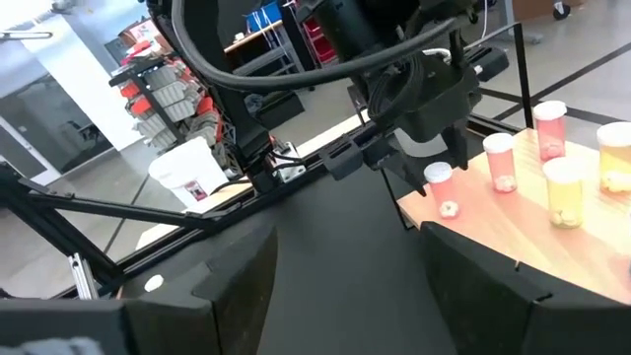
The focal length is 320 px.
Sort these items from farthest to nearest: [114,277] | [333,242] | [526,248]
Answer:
[114,277], [333,242], [526,248]

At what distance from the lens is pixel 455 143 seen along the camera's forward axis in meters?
0.315

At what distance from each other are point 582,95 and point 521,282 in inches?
90.82

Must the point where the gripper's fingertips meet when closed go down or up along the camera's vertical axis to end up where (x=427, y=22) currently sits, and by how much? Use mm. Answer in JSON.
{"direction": "up", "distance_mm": 127}

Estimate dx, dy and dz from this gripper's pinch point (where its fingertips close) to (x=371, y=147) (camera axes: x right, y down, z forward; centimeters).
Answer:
(4.0, -4.7, 18.5)

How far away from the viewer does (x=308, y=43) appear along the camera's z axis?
153.01 inches

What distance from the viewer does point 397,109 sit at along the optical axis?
24.8 cm

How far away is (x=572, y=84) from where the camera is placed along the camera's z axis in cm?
189.8

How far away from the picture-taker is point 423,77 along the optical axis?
24.8 cm

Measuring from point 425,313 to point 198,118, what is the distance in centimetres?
283.4

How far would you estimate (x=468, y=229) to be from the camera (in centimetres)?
32.1

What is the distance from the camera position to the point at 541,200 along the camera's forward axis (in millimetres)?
308

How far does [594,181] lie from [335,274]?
0.291 m

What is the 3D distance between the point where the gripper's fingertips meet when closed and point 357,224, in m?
0.368

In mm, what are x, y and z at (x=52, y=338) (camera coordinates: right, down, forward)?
(-30, 18, 36)

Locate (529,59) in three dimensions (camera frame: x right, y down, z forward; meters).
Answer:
(1.580, -0.883, 2.333)

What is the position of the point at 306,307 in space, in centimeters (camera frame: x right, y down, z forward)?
(-1.3, 15.8, 39.2)

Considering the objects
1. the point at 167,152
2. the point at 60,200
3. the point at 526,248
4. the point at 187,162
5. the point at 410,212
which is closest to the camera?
the point at 526,248

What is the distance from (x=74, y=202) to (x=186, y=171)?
1.786 metres

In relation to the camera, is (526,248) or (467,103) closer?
(467,103)

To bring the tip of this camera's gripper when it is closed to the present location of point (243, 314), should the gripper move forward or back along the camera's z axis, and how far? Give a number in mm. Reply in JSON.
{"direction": "back", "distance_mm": 38}

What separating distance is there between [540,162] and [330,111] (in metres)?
2.936

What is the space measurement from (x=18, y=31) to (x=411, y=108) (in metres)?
5.543

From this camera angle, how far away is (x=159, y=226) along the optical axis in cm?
74.5

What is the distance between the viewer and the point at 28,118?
428.0 cm

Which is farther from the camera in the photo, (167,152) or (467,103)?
(167,152)

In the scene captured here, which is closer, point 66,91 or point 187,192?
point 187,192
